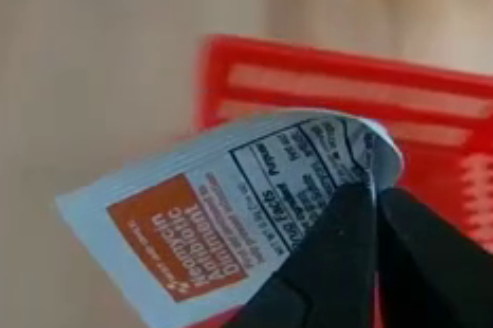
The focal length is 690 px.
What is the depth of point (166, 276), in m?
0.122
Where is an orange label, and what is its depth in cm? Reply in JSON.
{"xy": [204, 233], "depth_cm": 11.6}
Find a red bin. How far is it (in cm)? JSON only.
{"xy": [464, 161], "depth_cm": 33.5}
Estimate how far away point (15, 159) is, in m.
0.272
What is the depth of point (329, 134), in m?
0.108
